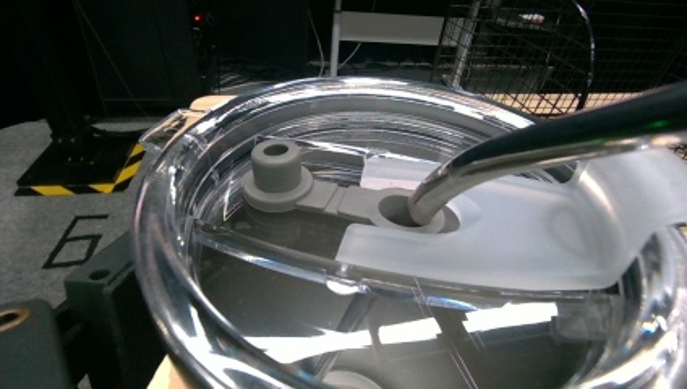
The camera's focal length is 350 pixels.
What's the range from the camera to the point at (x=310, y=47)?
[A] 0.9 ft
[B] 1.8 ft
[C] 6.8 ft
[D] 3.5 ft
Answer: C
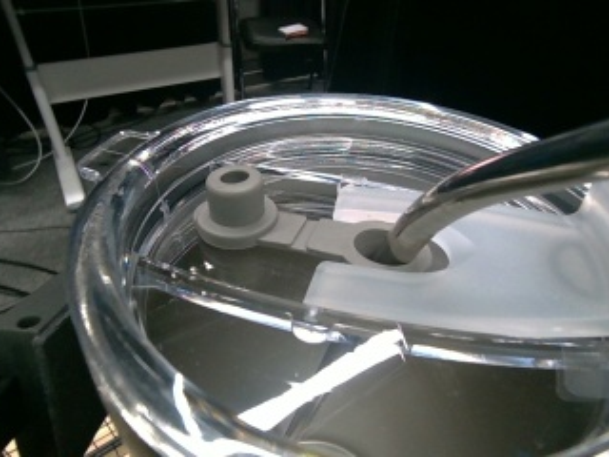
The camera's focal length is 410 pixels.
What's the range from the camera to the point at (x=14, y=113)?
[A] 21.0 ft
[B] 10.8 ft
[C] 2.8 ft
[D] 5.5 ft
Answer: D
